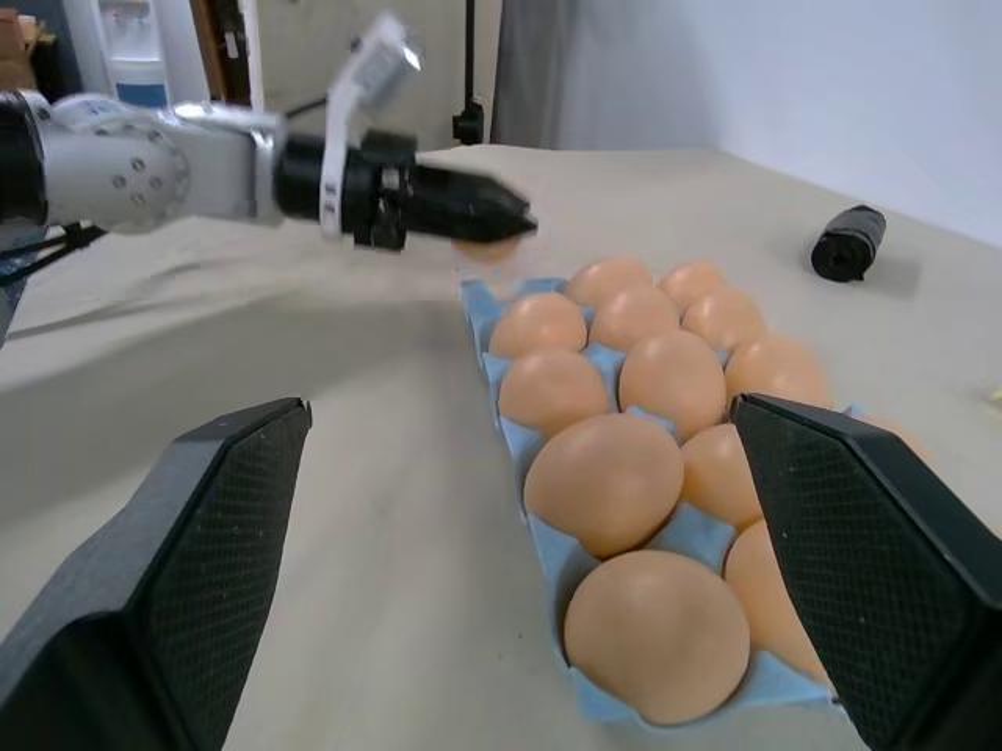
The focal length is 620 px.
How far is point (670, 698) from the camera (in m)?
0.145
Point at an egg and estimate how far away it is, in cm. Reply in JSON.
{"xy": [655, 626], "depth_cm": 15.3}
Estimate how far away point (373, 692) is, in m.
0.162
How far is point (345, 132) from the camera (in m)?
0.303
